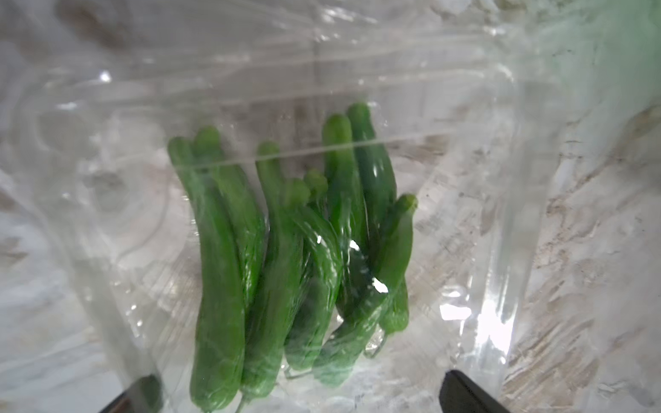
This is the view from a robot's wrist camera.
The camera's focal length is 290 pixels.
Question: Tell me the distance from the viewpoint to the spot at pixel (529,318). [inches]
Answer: 10.5 in

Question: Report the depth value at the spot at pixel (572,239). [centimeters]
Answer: 25.3 cm

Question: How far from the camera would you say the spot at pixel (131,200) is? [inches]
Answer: 4.5 in

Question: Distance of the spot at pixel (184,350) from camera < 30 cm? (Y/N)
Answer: Y

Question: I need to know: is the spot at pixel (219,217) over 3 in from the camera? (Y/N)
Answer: Y

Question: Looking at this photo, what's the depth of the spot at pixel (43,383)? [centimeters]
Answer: 12.0 cm

